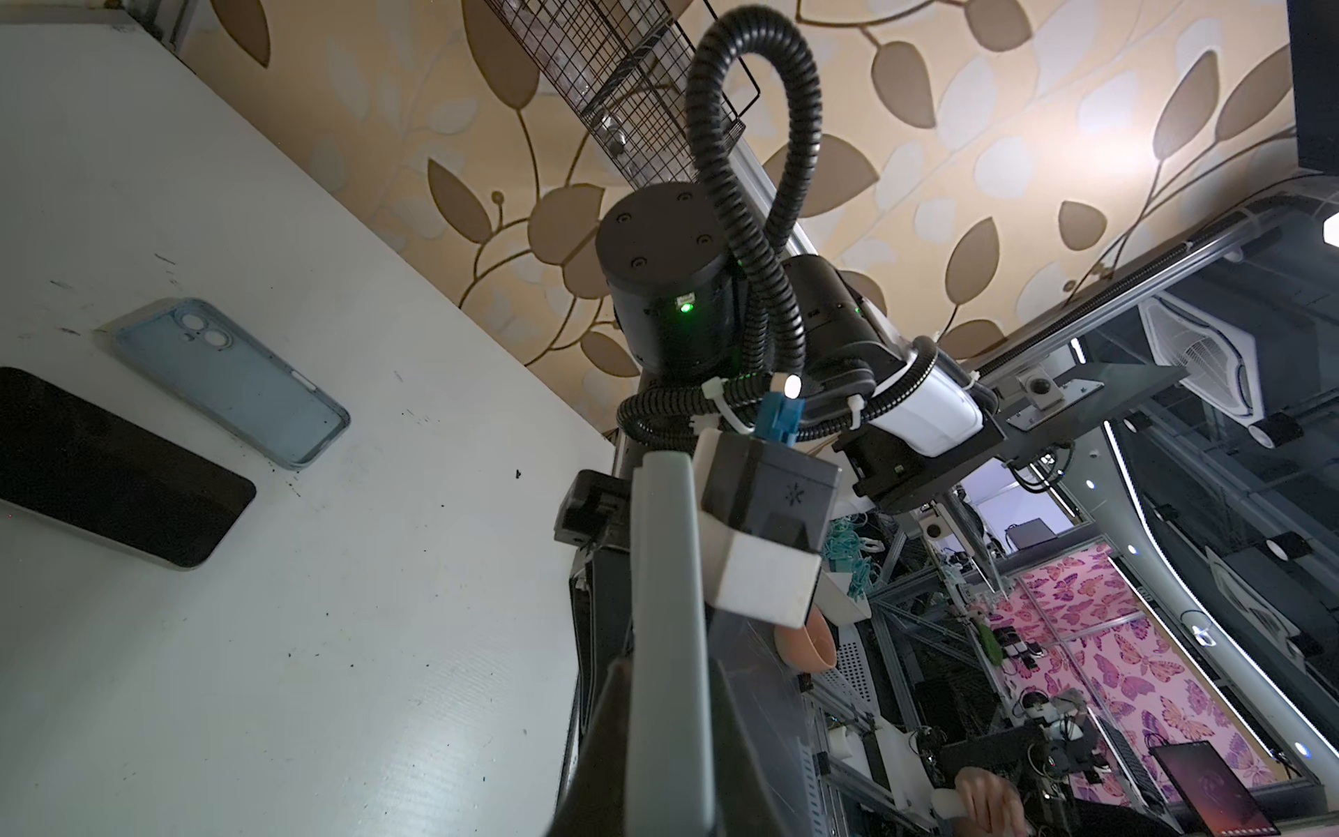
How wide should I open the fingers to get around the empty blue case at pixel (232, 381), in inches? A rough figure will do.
3 inches

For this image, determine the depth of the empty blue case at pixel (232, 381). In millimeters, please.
383 millimeters

